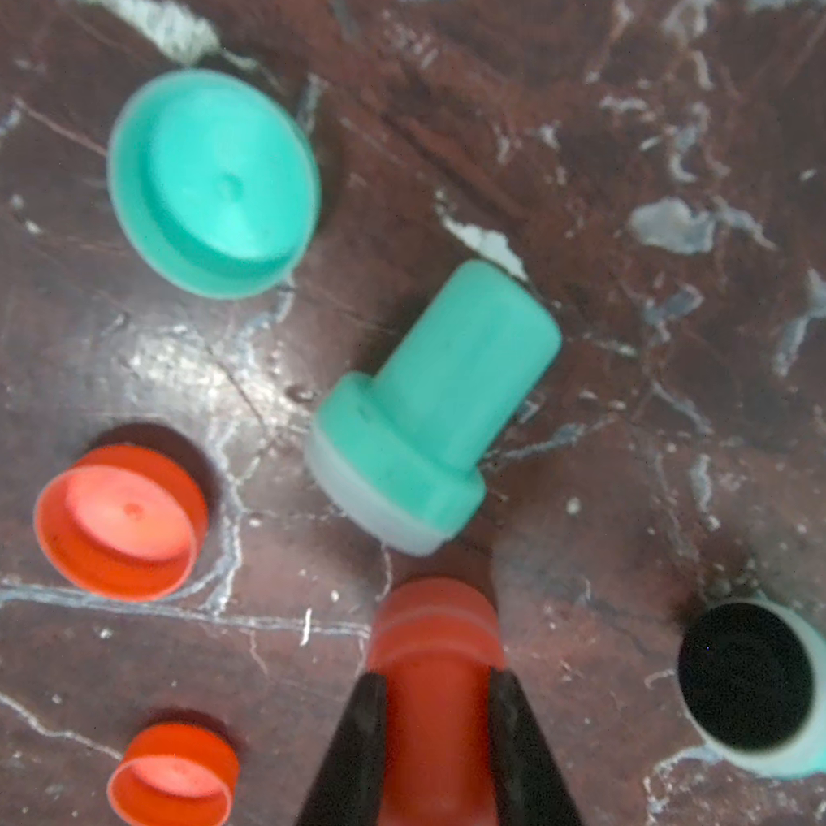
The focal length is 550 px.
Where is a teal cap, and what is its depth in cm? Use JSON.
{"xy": [215, 180], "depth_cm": 7.5}
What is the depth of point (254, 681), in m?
0.12
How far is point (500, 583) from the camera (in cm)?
10.8
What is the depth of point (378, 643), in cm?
9.7
